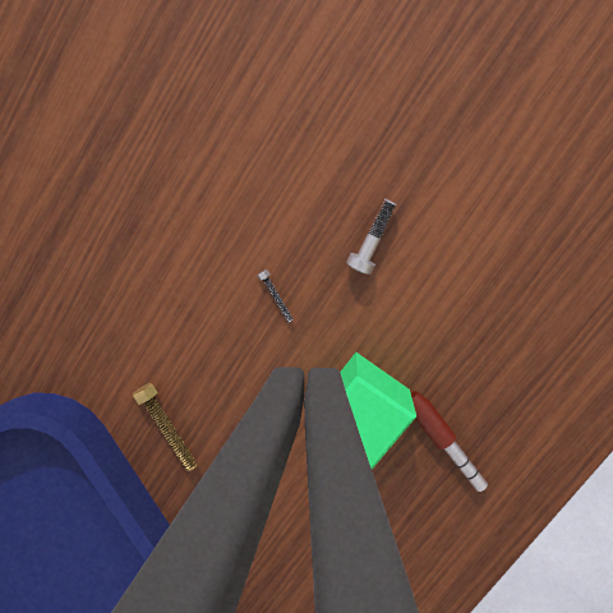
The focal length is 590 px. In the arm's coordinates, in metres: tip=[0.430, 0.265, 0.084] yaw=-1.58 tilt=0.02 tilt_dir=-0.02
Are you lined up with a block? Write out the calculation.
Block: pixel (377, 405)
Spot straight below the gripper: (321, 293)
Gap right in the picture ≈ 0.023 m
Gap up in the picture ≈ -0.039 m
Picture right, in the arm's axes = (cos(yaw), sin(yaw)) = (cos(-1.58), sin(-1.58)) = (-0.009, -1.000)
Picture up, in the arm's axes = (-sin(yaw), cos(yaw)) = (1.000, -0.009)
Move = gap right × picture right + gap up × picture up = 0.023 × (-0.009, -1.000) + (-0.039) × (1.000, -0.009) = (-0.039, -0.023) m
New position = tip + move = (0.430, 0.265) + (-0.039, -0.023) = (0.391, 0.242) m
Length of the move = √((-0.039)² + (-0.023)²) = 0.045 m
Lined up (within 0.02 m)? 0.045 ≥ 0.02, so no
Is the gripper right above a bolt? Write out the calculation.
Bolt: pixel (275, 294)
Spot straight below the gripper: (321, 293)
Gap right in the picture ≈ -0.019 m
Gap up in the picture ≈ 0.000 m
Picture right, in the arm's axes = (cos(yaw), sin(yaw)) = (cos(-1.58), sin(-1.58)) = (-0.009, -1.000)
Picture up, in the arm's axes = (-sin(yaw), cos(yaw)) = (1.000, -0.009)
Move = gap right × picture right + gap up × picture up = -0.019 × (-0.009, -1.000) + 0.000 × (1.000, -0.009) = (0.000, 0.019) m
New position = tip + move = (0.430, 0.265) + (0.000, 0.019) = (0.430, 0.284) m
Length of the move = √(0.000² + 0.019²) = 0.019 m
Lined up (within 0.02 m)? 0.019 < 0.02, so yes
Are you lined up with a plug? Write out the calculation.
Plug: pixel (446, 439)
Spot straight below the gripper: (321, 293)
Gap right in the picture ≈ 0.056 m
Gap up in the picture ≈ -0.064 m
Picture right, in the arm's axes = (cos(yaw), sin(yaw)) = (cos(-1.58), sin(-1.58)) = (-0.009, -1.000)
Picture up, in the arm's axes = (-sin(yaw), cos(yaw)) = (1.000, -0.009)
Move = gap right × picture right + gap up × picture up = 0.056 × (-0.009, -1.000) + (-0.064) × (1.000, -0.009) = (-0.065, -0.055) m
New position = tip + move = (0.430, 0.265) + (-0.065, -0.055) = (0.365, 0.210) m
Length of the move = √((-0.065)² + (-0.055)²) = 0.085 m
Lined up (within 0.02 m)? 0.085 ≥ 0.02, so no
